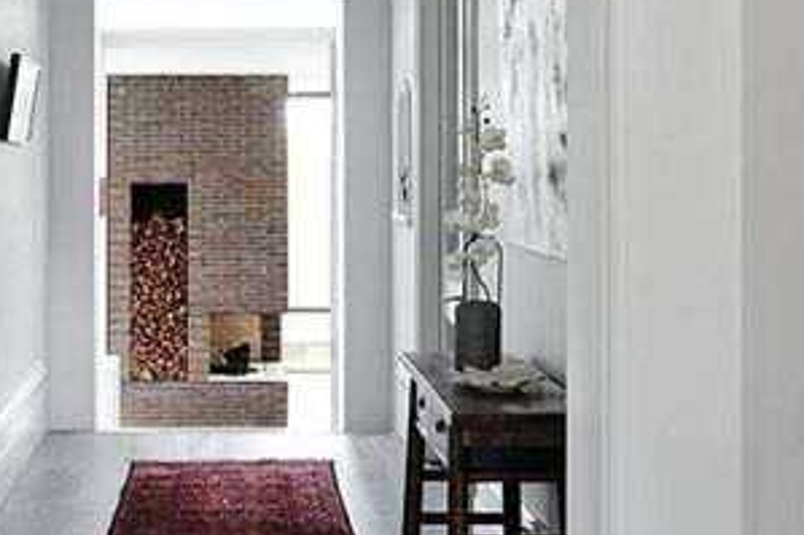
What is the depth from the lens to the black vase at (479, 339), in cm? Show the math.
Edges: (477, 298), (477, 370)
Actual size across the line of sight ≈ 19.2 cm
Apparent size = 370 - 298 = 72 px
Focal length ≈ 1560 px
Distance from the camera = focal length · actual size / apparent size = 1560 · 19.2 / 72 = 416.0 cm
